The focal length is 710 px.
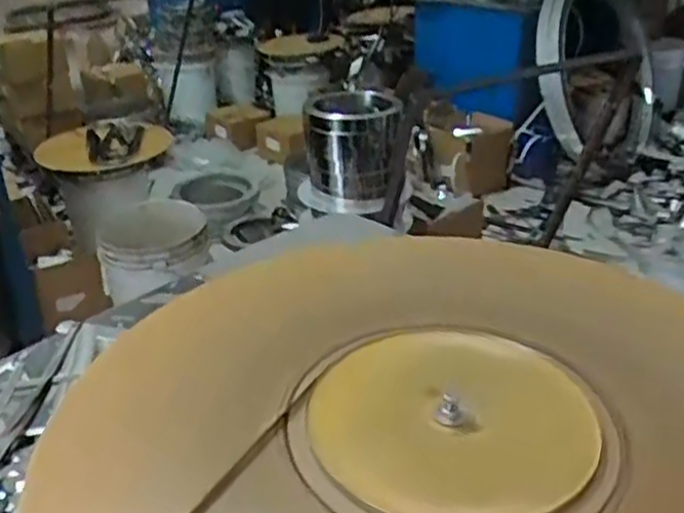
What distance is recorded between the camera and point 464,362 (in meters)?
0.789

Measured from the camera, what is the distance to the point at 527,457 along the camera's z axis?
2.284 ft

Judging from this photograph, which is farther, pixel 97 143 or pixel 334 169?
pixel 97 143

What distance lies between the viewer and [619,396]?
1.031 m

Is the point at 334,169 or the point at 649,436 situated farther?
the point at 334,169

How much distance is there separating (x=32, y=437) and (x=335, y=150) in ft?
3.667

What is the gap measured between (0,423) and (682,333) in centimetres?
88.2

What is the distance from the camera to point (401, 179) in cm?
174.2

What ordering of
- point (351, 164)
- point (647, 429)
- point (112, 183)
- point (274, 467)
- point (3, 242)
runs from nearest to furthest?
point (274, 467) → point (647, 429) → point (351, 164) → point (3, 242) → point (112, 183)

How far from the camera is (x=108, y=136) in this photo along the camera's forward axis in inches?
105.70

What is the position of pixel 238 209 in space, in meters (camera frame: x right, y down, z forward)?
(-0.422, -0.190, 2.906)

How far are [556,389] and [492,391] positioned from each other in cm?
7.0

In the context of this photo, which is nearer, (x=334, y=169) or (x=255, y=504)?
(x=255, y=504)

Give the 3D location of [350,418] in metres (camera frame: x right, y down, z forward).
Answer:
(0.009, 0.169, 0.744)

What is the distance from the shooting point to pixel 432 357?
794 mm

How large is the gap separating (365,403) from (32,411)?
0.400m

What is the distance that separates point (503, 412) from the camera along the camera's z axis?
0.735 metres

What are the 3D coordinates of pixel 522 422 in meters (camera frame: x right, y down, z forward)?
(0.181, 0.166, 0.714)

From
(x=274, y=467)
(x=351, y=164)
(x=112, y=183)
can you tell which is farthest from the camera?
(x=112, y=183)

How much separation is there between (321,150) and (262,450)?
1153 millimetres

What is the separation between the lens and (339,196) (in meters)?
1.814

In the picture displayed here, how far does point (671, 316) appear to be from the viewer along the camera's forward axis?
0.972 m
